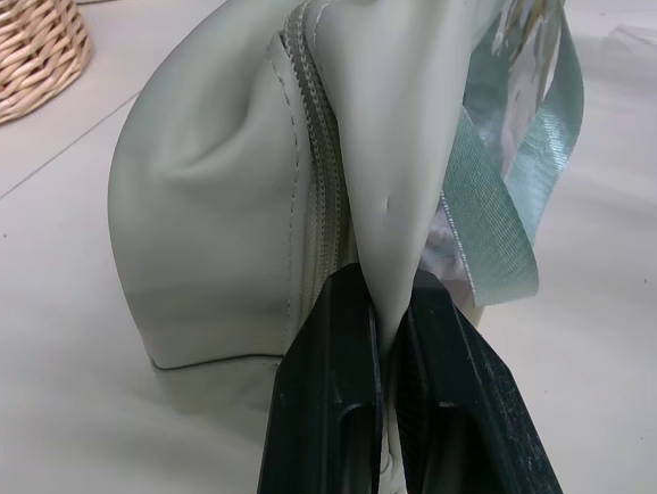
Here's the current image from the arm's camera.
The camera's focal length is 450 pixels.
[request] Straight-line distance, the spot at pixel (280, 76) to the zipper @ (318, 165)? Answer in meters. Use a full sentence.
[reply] Measured in 3D, the distance from the spot at pixel (280, 76) to the zipper @ (318, 165) is 0.019 meters.
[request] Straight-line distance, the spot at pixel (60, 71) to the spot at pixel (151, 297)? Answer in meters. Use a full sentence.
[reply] Measured in 3D, the distance from the spot at pixel (60, 71) to the spot at pixel (151, 297) is 0.318 meters.
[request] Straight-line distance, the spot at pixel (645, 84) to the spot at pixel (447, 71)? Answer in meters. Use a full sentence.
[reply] Measured in 3D, the distance from the spot at pixel (645, 84) to the spot at pixel (447, 71) is 0.370 meters.
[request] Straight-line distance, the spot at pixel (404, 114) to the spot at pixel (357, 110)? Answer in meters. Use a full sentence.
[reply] Measured in 3D, the distance from the spot at pixel (404, 114) to the spot at pixel (357, 110) is 0.008 meters.
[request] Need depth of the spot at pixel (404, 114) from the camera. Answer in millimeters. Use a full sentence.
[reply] The spot at pixel (404, 114) has a depth from the camera of 75 millimeters.
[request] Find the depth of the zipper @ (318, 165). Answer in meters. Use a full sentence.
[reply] The z-distance from the camera to the zipper @ (318, 165) is 0.088 meters.
